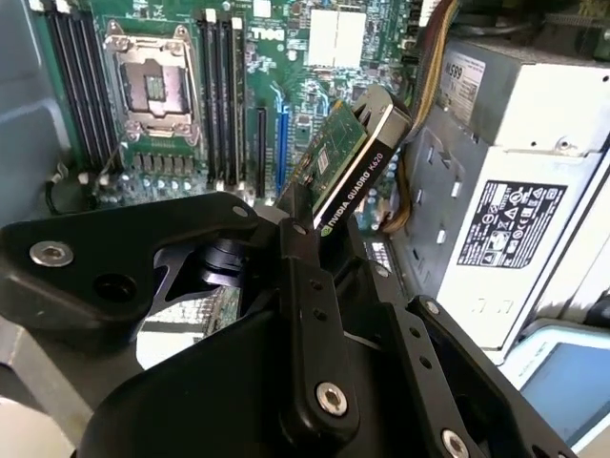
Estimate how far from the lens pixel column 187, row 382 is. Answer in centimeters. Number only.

6.1

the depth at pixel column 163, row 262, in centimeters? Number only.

8.7

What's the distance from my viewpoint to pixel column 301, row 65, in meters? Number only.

0.326

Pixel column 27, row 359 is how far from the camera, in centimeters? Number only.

6.1

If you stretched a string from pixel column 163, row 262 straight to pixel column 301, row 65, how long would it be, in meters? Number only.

0.284

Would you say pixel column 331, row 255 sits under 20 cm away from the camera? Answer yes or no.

Yes.

